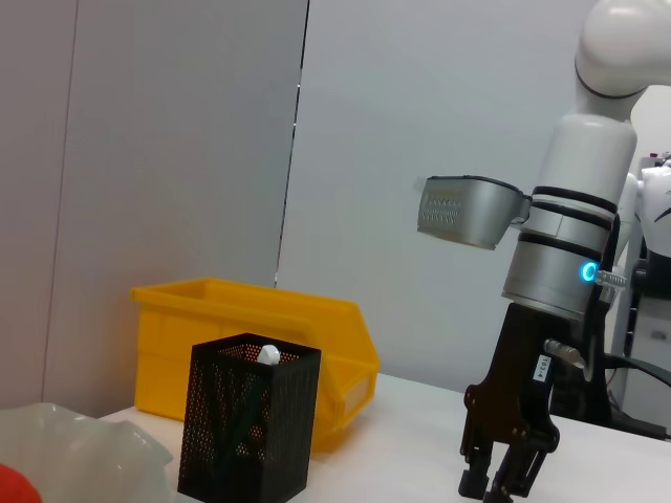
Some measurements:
Given the spot at pixel (387, 35) and the pen holder at (247, 429), return the one farther from the camera.
=> The spot at pixel (387, 35)
For the spot at pixel (114, 109) and the spot at pixel (16, 175), whose distance to the camera is larger?
=> The spot at pixel (114, 109)
Compared to the trash can at (230, 315), how much farther from the lens is the spot at pixel (618, 438)? Use inches.
=> ~5.6 inches
distance camera the spot at pixel (570, 91)
Use inches.
=> ~32.0 inches
Report the point-to-point distance between the trash can at (230, 315) and the spot at pixel (618, 438). Use inches.
=> ~17.9 inches
